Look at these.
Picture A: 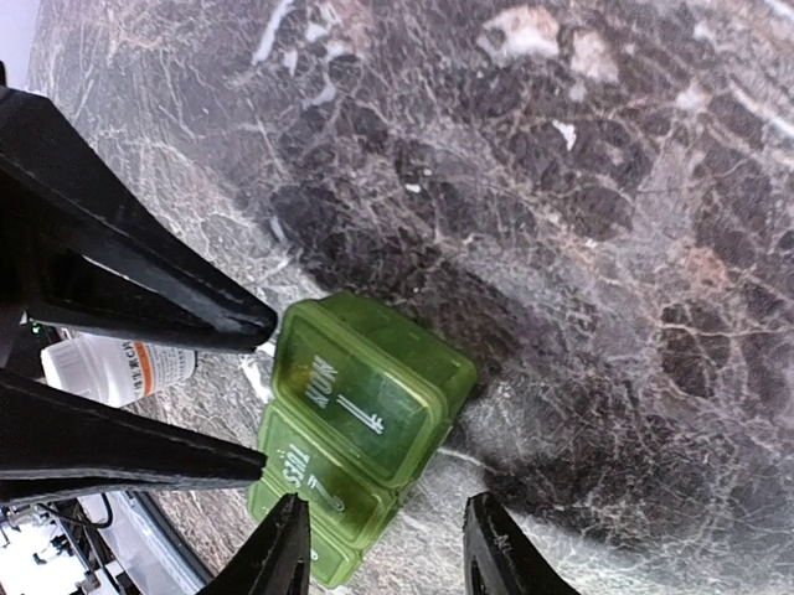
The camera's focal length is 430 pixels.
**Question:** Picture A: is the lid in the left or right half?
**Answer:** Left

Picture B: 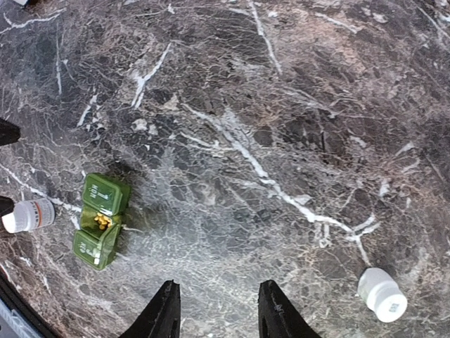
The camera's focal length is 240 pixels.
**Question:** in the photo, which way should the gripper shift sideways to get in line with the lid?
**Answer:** Left

